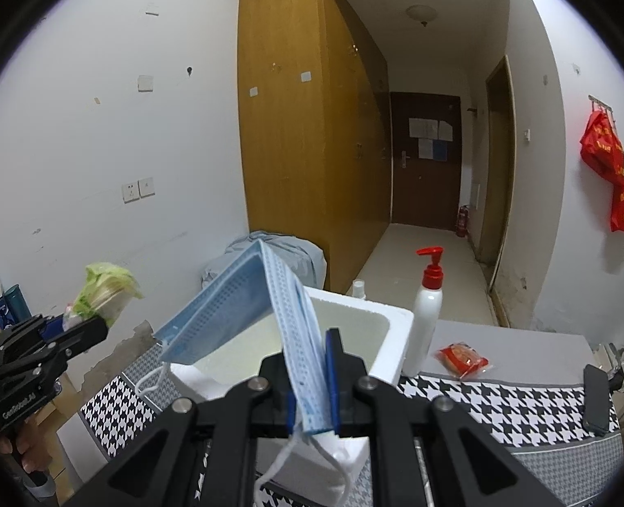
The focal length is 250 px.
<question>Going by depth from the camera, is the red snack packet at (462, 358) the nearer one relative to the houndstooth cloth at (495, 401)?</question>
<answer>No.</answer>
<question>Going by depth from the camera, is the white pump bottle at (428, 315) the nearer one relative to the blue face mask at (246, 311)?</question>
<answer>No.</answer>
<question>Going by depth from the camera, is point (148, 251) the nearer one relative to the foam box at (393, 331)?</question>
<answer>No.</answer>
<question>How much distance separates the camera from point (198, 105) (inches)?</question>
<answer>43.8 in.</answer>
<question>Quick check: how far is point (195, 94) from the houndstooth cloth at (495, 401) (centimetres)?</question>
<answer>165.6 cm.</answer>
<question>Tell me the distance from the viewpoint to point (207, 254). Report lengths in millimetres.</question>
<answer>1384 mm.</answer>
